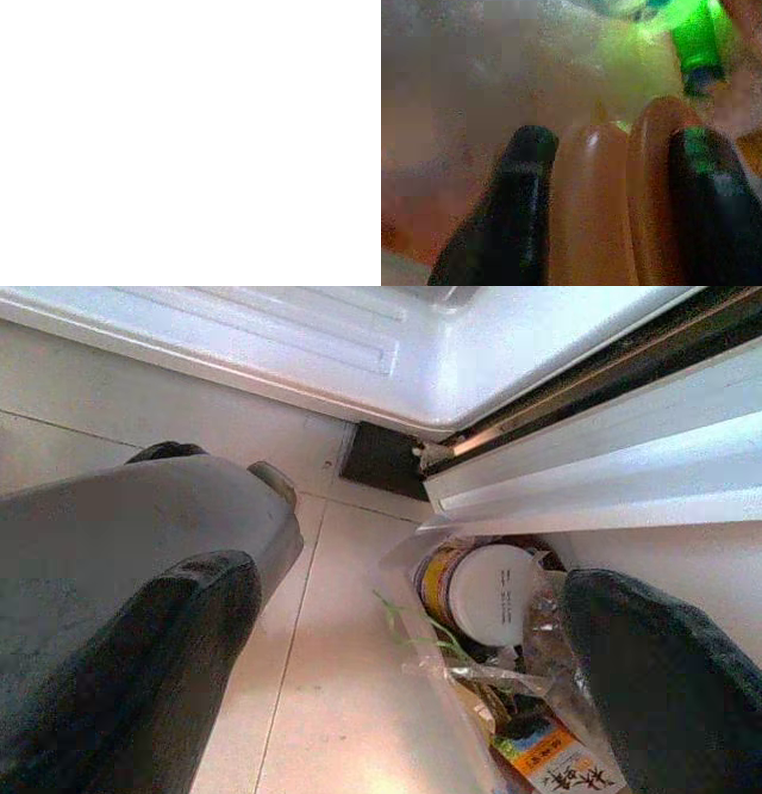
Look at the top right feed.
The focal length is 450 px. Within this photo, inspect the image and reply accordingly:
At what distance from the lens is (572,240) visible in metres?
0.07

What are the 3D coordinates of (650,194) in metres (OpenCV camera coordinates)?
(0.013, 0.008, 0.074)

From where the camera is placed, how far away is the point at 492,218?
2.72 inches

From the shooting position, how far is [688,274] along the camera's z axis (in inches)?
2.63

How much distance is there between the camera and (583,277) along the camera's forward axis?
0.07m

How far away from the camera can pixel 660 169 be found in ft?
0.26

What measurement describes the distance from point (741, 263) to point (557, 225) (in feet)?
0.09

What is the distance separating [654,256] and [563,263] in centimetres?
1.4

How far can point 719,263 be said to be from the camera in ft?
0.20

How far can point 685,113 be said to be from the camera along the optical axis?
3.86 inches

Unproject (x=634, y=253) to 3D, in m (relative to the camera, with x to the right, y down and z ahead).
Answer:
(0.010, 0.017, 0.070)

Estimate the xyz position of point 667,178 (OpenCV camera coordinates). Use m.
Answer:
(0.017, 0.006, 0.079)

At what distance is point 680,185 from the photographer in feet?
0.24

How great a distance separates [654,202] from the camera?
74mm
